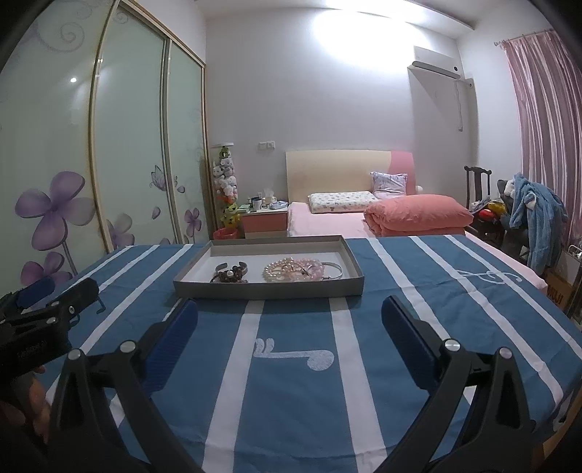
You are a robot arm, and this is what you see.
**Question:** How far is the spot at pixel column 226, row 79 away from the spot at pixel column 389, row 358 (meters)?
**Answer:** 2.835 meters

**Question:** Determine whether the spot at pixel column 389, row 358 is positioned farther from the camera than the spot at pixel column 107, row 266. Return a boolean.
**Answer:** False

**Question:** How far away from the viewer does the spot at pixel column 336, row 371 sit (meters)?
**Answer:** 0.215 meters

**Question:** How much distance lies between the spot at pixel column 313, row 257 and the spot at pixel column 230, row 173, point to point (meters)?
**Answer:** 1.995 meters

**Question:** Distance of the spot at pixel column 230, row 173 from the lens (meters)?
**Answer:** 2.238 meters

